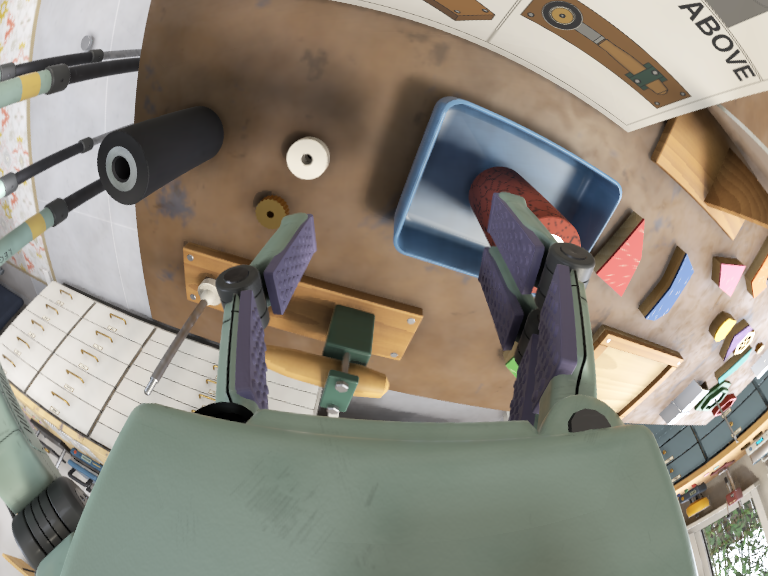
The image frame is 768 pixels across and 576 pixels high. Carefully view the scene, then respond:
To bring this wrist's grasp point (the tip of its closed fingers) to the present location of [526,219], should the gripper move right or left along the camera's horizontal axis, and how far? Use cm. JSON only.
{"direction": "right", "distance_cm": 4.2}

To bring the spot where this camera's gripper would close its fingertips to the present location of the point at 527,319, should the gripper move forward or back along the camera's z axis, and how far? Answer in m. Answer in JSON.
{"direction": "back", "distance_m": 0.028}

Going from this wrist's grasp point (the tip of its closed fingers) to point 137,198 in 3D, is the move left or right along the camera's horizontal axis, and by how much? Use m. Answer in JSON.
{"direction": "left", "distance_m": 0.160}

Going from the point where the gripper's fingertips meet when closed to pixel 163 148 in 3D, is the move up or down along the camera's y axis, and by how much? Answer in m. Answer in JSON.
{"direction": "up", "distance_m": 0.071}

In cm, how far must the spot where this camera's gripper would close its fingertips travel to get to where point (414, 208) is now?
14.0

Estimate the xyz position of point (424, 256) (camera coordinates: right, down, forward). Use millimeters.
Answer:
(29, -23, 235)

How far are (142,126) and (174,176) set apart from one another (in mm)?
45

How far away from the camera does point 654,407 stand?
0.451 meters

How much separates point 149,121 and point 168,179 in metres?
0.043

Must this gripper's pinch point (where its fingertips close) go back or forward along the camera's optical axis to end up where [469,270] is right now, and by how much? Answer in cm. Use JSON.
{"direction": "forward", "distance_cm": 11.1}

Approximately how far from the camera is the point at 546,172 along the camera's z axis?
231 mm

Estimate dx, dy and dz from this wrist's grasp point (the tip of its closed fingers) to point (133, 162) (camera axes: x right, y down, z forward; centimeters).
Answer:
(-15.5, -5.9, 1.4)

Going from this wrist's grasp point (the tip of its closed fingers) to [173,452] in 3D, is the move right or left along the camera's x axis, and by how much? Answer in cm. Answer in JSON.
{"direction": "left", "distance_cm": 3.4}

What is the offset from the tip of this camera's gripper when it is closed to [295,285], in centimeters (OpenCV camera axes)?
(-4.0, 1.4, -0.8)

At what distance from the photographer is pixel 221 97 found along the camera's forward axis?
20.8 cm

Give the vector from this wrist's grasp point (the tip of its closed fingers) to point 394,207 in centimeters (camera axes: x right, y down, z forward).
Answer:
(0.2, -5.1, 13.4)

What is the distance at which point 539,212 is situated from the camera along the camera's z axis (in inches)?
6.19

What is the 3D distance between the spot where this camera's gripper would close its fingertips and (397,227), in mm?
95

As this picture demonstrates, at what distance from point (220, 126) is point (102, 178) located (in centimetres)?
10.6

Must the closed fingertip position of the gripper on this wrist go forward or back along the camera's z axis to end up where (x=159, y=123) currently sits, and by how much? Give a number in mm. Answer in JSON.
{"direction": "forward", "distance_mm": 28}
